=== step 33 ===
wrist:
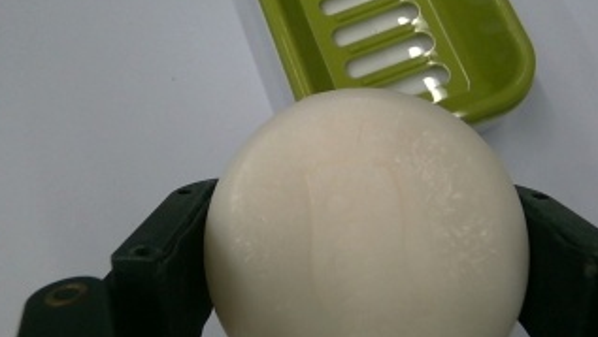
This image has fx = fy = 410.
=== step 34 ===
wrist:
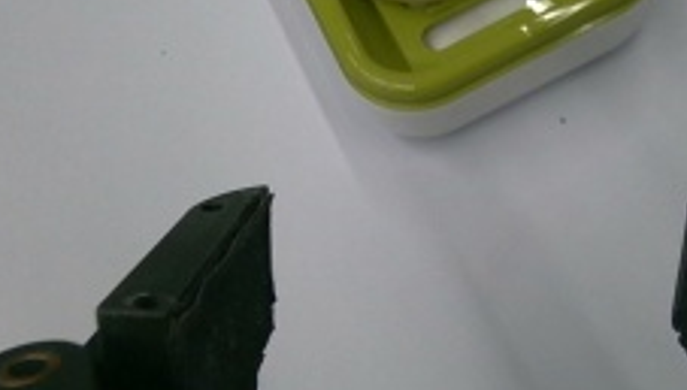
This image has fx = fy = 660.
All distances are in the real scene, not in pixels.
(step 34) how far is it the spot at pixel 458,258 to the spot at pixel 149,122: 11.5 centimetres
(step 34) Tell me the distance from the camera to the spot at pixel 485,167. 19.4 centimetres
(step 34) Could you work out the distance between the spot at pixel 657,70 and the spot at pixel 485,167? 6.0 centimetres
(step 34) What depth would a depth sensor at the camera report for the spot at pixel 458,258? 18.9 centimetres
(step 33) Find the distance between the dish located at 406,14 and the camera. 19.4 centimetres
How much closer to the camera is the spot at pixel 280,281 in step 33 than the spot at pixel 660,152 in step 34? 10.9 centimetres
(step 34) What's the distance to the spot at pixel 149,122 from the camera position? 22.9 centimetres
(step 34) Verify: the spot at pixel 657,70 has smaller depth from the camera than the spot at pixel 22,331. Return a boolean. true
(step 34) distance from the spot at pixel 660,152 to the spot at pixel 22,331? 20.3 centimetres
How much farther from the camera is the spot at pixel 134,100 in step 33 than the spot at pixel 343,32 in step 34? 3.2 centimetres
